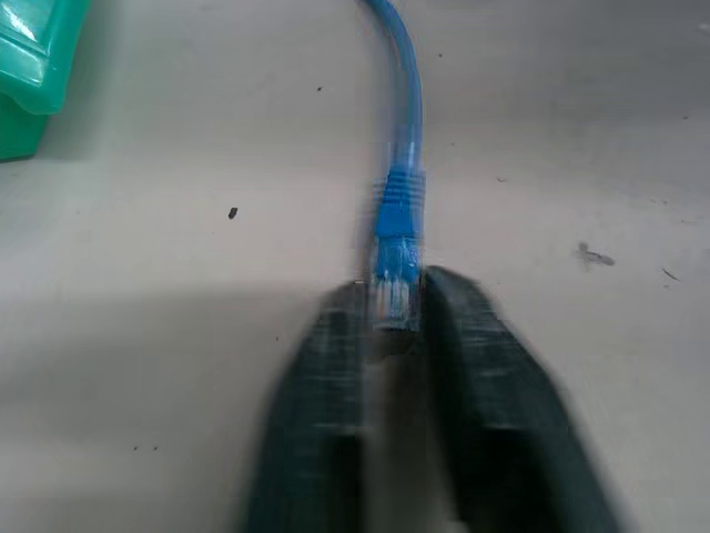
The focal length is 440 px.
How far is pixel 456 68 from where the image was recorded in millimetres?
123

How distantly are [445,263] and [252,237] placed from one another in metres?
0.049

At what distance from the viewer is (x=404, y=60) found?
125 mm

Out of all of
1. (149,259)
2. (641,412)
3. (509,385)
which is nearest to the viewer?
(509,385)

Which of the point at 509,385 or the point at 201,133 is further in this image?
the point at 201,133

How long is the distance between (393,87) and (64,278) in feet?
0.335

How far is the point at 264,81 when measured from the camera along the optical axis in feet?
0.431

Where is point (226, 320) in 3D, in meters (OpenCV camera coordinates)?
(-0.030, 0.013, 0.105)

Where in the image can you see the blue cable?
[397,199]

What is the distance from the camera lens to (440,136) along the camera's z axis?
11.6 cm

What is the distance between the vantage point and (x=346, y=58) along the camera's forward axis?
0.426 feet

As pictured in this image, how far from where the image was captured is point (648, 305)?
0.324 feet

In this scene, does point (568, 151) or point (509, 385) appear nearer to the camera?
point (509, 385)

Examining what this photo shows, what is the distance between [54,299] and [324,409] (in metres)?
0.088

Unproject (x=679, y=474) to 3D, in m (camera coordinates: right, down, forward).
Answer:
(0.063, 0.040, 0.084)

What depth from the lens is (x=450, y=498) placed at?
7.3cm

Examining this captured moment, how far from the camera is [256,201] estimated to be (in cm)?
11.7
